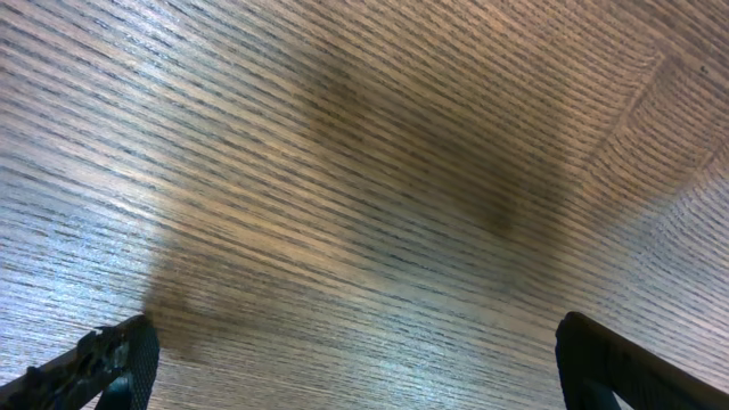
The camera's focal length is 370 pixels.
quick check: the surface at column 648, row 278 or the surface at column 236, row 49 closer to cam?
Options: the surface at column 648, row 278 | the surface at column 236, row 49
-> the surface at column 236, row 49
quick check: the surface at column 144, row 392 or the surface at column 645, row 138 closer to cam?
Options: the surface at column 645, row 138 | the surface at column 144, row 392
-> the surface at column 144, row 392
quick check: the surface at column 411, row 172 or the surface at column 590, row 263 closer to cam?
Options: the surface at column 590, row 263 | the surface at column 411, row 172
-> the surface at column 411, row 172
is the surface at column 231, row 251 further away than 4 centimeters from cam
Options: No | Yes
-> Yes
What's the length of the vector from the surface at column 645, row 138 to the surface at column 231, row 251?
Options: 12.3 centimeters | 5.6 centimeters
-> 12.3 centimeters
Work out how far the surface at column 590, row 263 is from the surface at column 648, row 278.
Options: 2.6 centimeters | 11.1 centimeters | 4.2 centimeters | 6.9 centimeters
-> 2.6 centimeters
